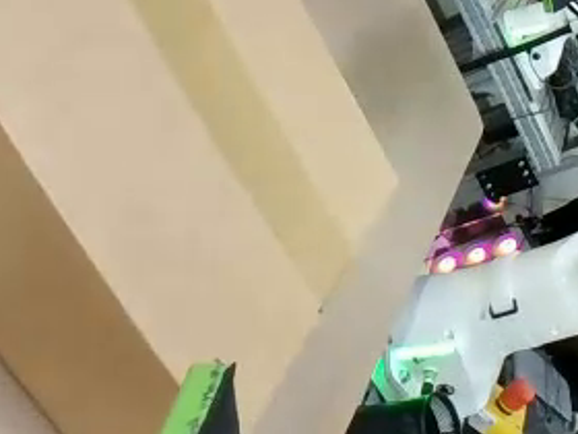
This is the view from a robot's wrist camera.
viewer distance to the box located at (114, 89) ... 31.0 cm
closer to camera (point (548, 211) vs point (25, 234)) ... point (25, 234)
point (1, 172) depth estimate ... 27.4 cm
